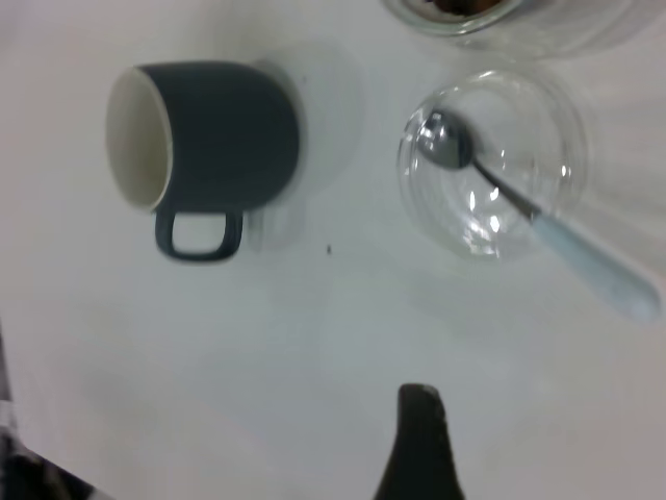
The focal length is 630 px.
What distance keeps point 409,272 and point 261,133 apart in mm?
114

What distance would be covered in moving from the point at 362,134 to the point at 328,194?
0.045m

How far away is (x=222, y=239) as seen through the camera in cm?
46.1

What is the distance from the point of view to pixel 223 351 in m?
0.485

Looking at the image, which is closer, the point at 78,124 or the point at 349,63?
the point at 349,63

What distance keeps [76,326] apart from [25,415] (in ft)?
0.857

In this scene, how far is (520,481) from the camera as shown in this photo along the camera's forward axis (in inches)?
12.34

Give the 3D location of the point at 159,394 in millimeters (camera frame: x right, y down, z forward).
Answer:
(-150, 124, 571)

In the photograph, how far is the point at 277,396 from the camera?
443 mm

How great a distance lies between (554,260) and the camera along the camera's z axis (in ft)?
0.912

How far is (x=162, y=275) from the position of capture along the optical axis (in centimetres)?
53.3

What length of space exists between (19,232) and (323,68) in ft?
1.824

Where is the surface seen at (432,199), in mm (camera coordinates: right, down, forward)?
(53, -28, 318)

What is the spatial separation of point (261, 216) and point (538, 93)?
208 mm

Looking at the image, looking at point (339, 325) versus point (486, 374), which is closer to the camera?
point (486, 374)

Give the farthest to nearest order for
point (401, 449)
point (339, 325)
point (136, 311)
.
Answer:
point (136, 311) > point (339, 325) > point (401, 449)

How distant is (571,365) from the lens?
282 millimetres

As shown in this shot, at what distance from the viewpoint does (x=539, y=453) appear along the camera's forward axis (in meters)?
0.303

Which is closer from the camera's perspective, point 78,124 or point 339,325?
point 339,325

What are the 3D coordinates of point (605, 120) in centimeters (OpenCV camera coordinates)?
(10.9, -5.3, 25.0)

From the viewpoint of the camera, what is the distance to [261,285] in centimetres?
43.6

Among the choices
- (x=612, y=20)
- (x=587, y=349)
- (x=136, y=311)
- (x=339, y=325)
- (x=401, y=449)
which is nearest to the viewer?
(x=401, y=449)

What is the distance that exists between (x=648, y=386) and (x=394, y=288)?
0.133 meters
